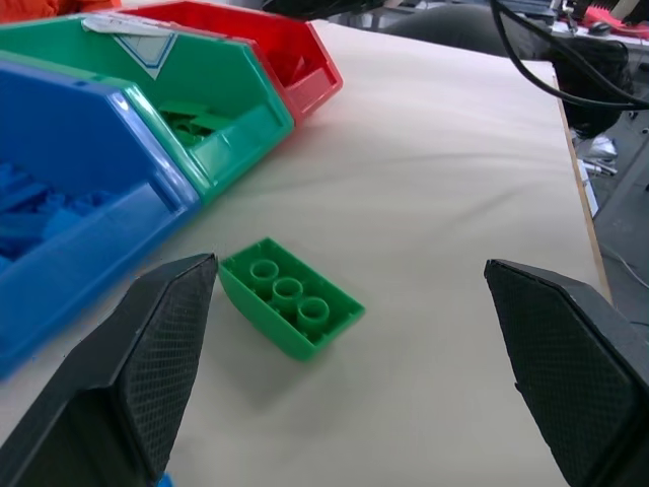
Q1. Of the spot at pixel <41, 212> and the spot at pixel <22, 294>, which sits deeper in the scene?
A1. spot at pixel <41, 212>

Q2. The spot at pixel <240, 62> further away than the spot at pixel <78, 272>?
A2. yes

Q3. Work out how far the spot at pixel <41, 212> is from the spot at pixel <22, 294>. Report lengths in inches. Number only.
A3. 3.9

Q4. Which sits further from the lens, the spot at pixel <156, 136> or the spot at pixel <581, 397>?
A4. spot at pixel <156, 136>

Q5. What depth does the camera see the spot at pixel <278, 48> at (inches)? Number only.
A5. 14.9

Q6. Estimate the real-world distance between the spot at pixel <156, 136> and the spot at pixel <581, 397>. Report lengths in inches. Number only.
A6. 7.6

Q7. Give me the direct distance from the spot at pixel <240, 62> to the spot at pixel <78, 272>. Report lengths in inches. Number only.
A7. 7.7

